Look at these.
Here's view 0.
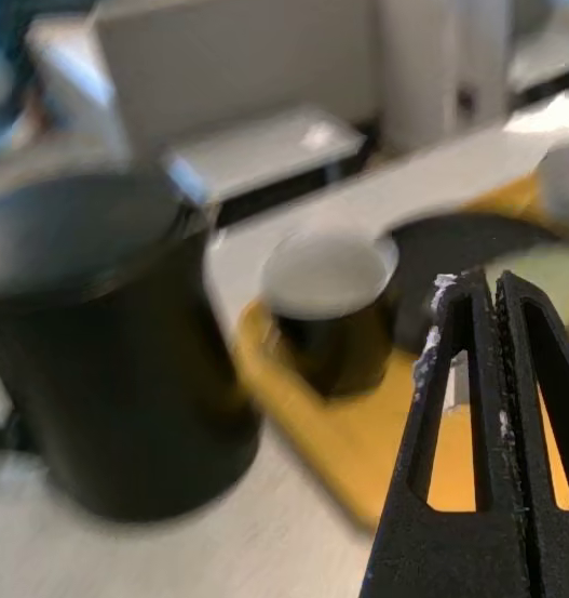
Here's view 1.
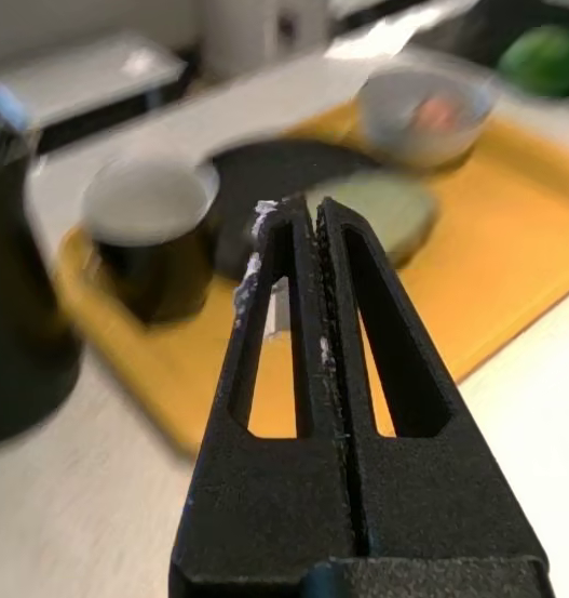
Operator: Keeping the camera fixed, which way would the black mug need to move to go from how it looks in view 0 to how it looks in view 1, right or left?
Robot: left
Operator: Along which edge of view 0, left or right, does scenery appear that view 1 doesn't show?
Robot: left
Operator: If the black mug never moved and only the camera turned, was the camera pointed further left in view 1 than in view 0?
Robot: no
